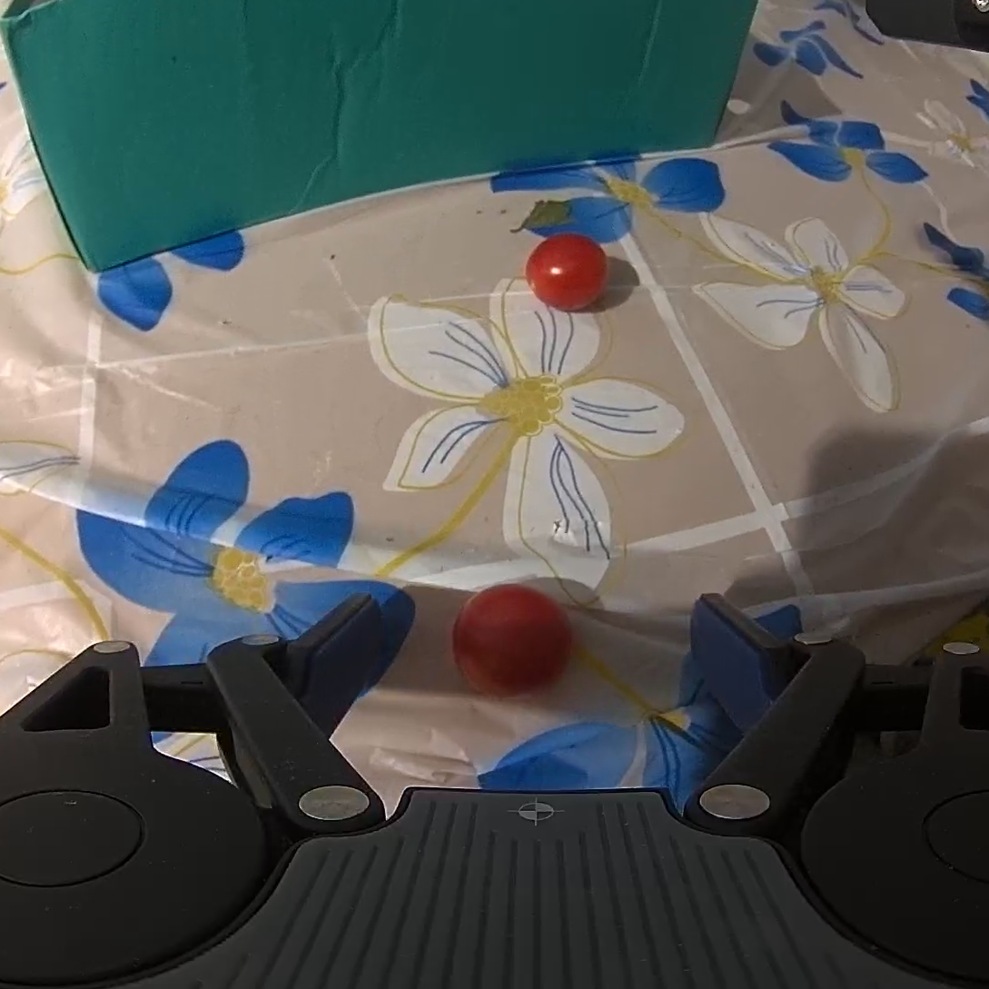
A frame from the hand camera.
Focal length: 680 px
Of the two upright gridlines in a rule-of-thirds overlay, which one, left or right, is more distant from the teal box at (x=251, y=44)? right
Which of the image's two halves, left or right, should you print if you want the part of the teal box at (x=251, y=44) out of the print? right
